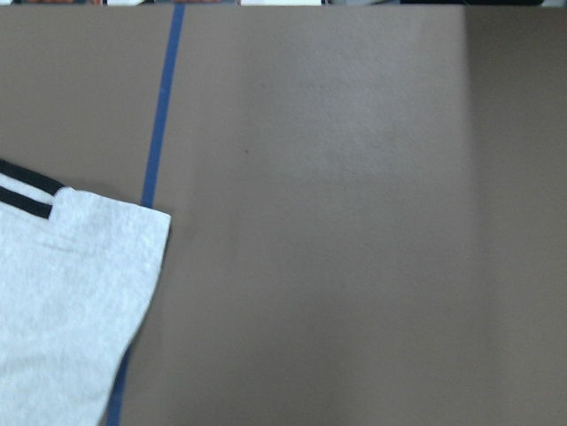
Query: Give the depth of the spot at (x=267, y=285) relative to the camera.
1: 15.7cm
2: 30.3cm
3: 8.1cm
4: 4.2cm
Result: 2
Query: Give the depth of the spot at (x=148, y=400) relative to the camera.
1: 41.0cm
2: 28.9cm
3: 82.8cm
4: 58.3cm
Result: 2
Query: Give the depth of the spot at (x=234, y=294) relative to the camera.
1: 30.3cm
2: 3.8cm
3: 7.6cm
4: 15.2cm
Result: 1
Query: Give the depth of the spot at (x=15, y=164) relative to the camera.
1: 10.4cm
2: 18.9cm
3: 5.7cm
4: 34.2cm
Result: 4
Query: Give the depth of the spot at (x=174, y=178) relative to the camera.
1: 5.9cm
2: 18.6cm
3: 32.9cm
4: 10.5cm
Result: 3
